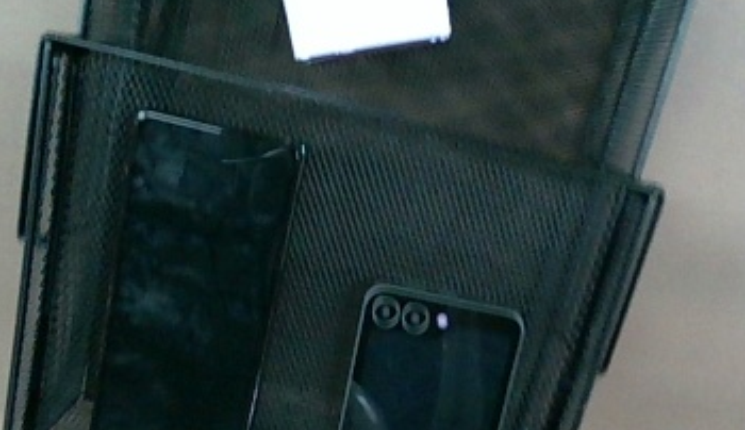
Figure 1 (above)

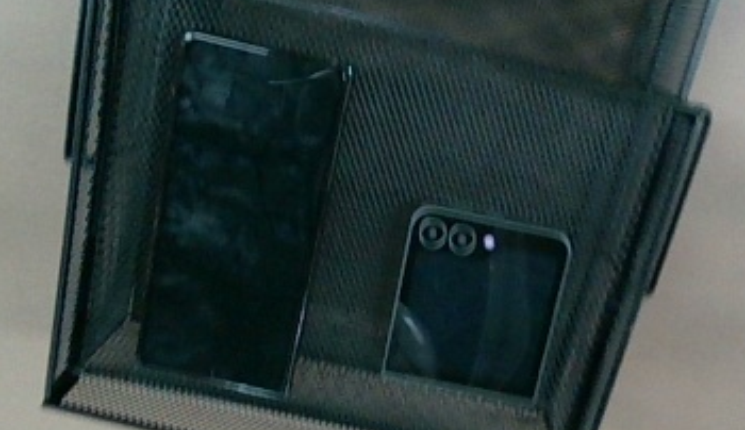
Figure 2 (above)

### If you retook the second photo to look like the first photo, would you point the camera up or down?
up

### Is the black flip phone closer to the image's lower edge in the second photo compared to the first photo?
no

